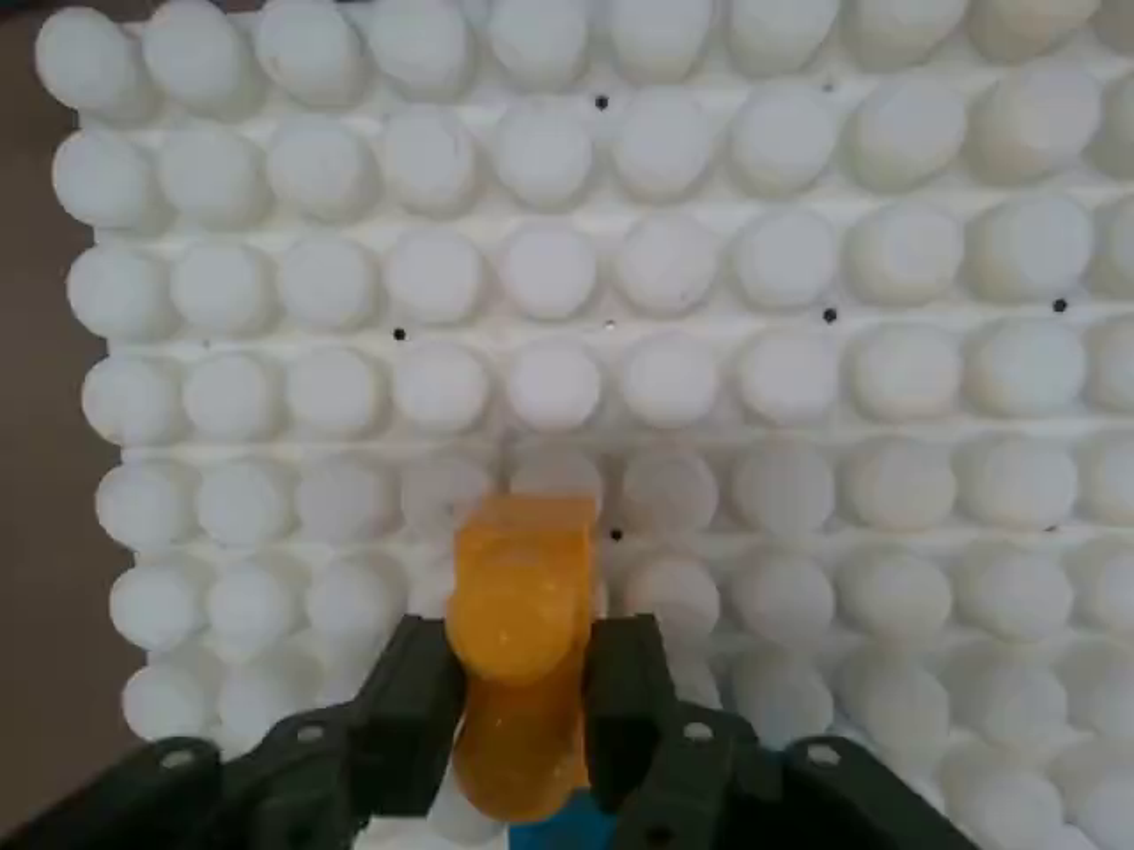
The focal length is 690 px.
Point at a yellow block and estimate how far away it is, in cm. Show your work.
Pixel: (520, 647)
Edge pixels: (458, 657), (585, 661)
Apparent size = √((585 − 458)² + (661 − 657)²) = 127 px
Actual size ≈ 2.3 cm
Distance from the camera = focal length × actual size / apparent size = 690 × 2.3 / 127 = 12.5 cm
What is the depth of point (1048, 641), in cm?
19.3
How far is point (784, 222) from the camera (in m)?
0.178
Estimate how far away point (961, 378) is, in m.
0.182
